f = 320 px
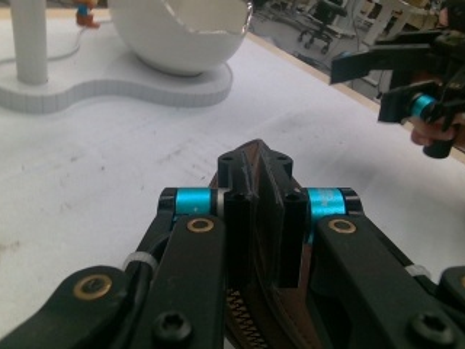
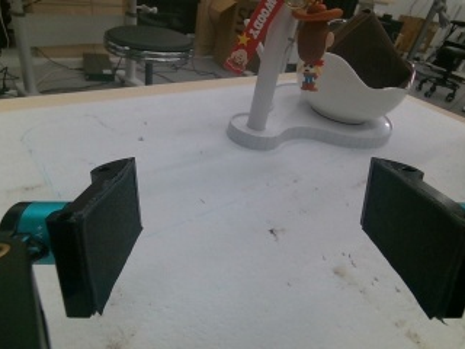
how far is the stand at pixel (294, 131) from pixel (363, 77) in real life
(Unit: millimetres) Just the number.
113
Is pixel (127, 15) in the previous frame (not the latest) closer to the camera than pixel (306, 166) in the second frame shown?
Yes
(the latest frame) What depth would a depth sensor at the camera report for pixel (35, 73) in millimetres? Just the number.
1907
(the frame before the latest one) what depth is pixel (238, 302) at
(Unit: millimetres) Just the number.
91
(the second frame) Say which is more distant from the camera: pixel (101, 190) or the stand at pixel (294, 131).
stand at pixel (294, 131)
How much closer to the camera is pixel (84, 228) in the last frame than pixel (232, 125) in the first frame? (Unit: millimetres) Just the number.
245
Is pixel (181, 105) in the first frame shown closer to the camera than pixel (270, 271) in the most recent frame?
No
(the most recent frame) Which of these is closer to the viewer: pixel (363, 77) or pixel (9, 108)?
pixel (9, 108)
